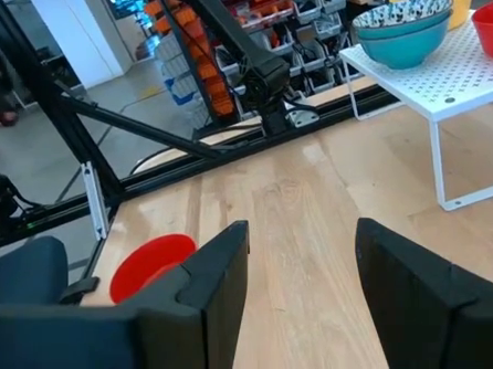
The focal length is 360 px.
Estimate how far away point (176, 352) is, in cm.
4.7
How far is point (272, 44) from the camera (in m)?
2.347
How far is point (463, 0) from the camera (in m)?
0.522
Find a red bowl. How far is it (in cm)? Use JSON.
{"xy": [164, 253], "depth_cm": 50.0}
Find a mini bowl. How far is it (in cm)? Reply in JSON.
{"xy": [401, 52], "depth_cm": 43.6}
